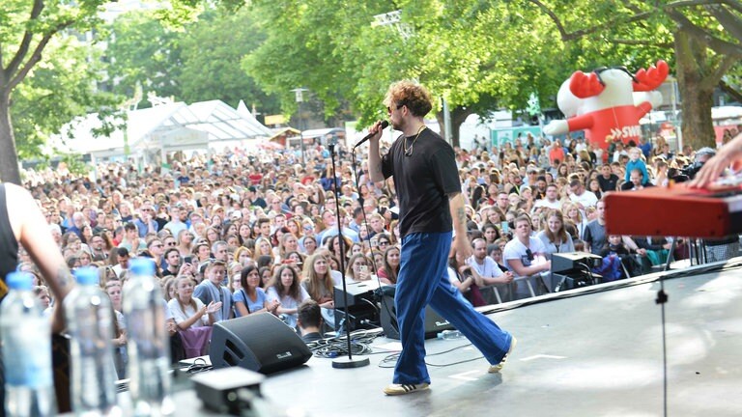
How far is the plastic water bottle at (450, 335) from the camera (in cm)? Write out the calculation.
Opposite edges: (437, 336), (463, 336)
Actual span ≈ 19.1 cm
Span in the image = 463 - 437 = 26 px
Focal length ≈ 1020 px
Distance from the camera = focal length · actual span / span in the image = 1020 · 19.1 / 26 = 749.3 cm
